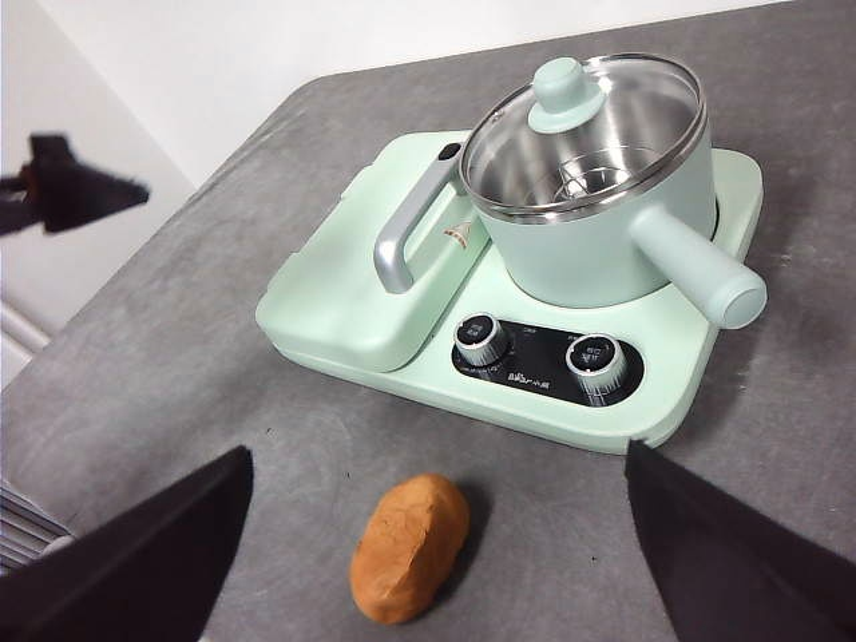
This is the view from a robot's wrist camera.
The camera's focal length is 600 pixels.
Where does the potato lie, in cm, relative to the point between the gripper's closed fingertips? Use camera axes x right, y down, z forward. [-1.4, 9.8, 24.5]
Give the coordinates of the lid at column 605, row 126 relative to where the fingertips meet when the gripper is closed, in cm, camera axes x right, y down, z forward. [11.0, -15.8, 28.0]
